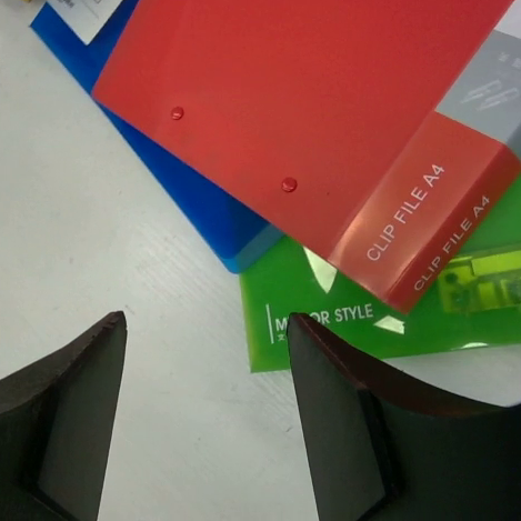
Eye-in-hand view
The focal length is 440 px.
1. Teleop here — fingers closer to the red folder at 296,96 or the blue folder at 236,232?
blue folder
